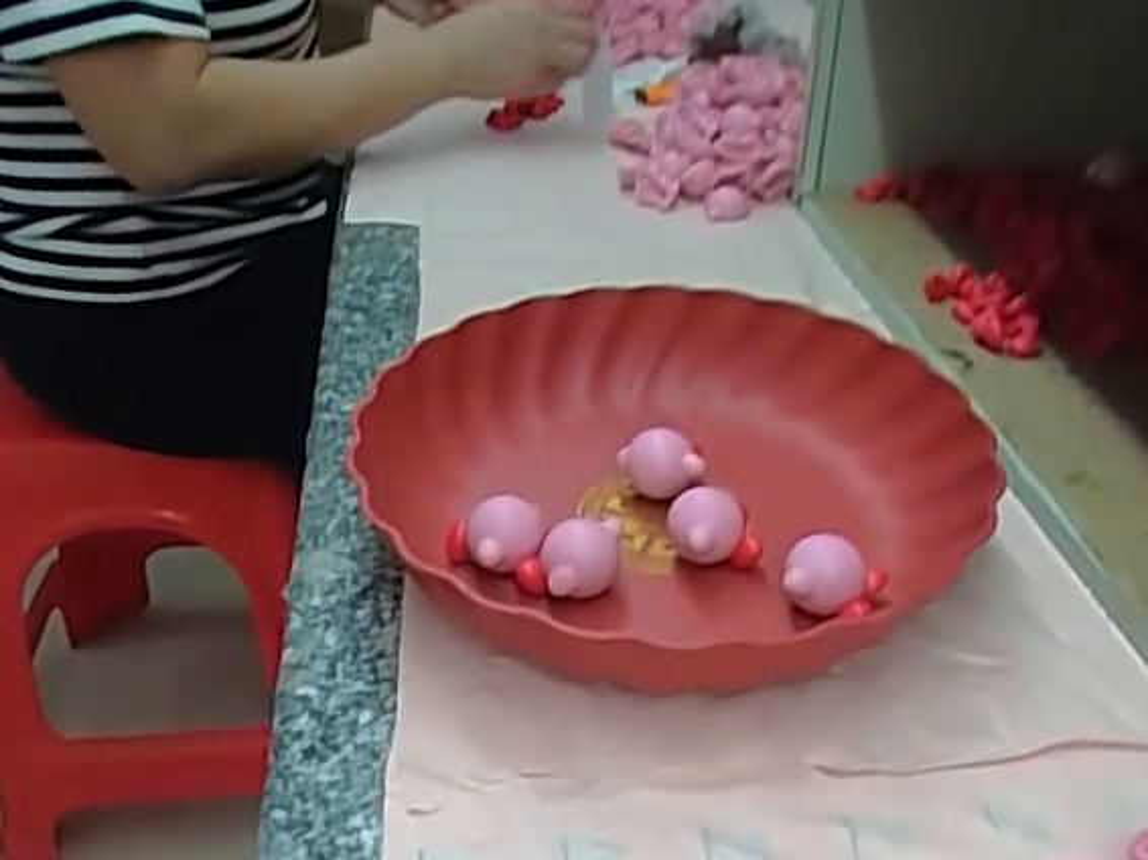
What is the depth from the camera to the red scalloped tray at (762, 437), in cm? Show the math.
Opposite edges: (350, 469), (1003, 469)
Actual span across the view ≈ 26.3 cm
Apparent span = 1003 − 350 = 653 px
Focal length ≈ 1140 px
Distance = focal length × actual span / apparent span = 1140 × 26.3 / 653 = 45.9 cm
